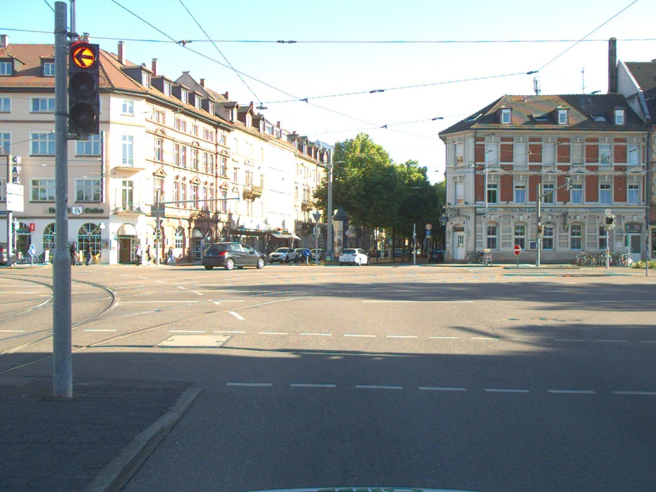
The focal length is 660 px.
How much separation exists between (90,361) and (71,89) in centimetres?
327

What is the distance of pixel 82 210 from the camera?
2254 inches

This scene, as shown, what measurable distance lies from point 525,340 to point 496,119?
5106 cm

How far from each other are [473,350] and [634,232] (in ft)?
180

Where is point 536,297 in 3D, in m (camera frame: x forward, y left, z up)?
(18.20, -5.76, -1.36)

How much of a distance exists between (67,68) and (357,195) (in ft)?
203

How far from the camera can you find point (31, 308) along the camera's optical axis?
47.8ft

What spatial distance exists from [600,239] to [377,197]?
2192 cm

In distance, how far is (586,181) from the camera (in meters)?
57.8

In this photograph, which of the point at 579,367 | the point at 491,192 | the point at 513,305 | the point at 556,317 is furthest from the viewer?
the point at 491,192

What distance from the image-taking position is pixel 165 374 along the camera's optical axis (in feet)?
24.1

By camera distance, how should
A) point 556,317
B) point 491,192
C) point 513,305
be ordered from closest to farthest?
point 556,317
point 513,305
point 491,192

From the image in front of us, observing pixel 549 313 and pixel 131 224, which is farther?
pixel 131 224

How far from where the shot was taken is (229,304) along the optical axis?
15395 mm

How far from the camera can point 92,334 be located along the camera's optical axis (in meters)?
10.2

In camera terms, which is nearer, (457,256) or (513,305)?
(513,305)

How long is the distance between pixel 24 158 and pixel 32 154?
730mm

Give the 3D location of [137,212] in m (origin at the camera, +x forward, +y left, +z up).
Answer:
(58.04, 16.65, 2.81)

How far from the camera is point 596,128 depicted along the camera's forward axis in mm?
57186

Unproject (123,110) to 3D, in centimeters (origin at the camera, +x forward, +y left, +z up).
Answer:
(5778, 1783, 1123)

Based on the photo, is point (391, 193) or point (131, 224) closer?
point (131, 224)

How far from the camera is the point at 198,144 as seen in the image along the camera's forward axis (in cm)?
6899

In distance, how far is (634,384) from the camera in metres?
7.41
